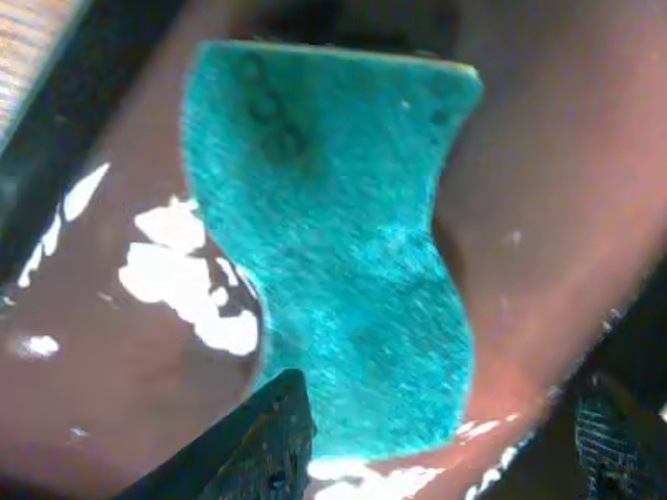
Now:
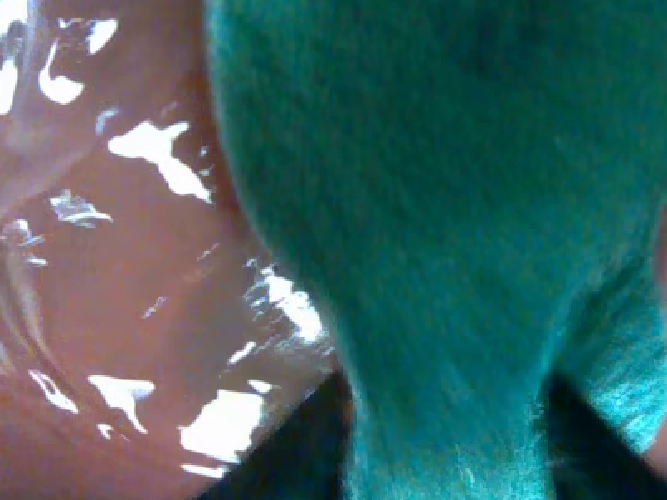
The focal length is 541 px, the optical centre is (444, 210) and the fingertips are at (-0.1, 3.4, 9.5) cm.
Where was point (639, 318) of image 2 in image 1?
[436, 331]
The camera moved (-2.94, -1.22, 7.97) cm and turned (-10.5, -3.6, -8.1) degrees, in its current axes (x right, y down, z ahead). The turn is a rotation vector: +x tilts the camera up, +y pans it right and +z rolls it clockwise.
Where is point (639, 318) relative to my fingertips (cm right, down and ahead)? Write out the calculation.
Match in image 1: (436, 331)
Lens distortion: small
Corrected for the turn = (436, 331) rotated by (10.5, 3.6, 8.1) degrees = (460, 230)
Shift in x = 460 − 639 = -179 px
Pixels from centre = 460 − 444 = 16 px
Depth = (focal length × move right − pixels from centre × move ahead) / shift = (541 × (-2.94) − 16 × 7.97) / (-179) = (-1590.54 − 127.52) / (-179) = -1718.06 / (-179) = 9.6 cm
Right of the camera = (x − centre x) × depth / focal length = (639 − 444) × 9.6 / 541 = 3.5 cm
Down from the camera = (y − centre y) × depth / focal length = (318 − 210) × 9.6 / 541 = 1.9 cm
Offset = (right, down, depth) − fingertips = (3.5, 1.9, 9.6) − (-0.1, 3.4, 9.5) = (3.6, -1.5, 0.1) cm
Between the fingers? maybe
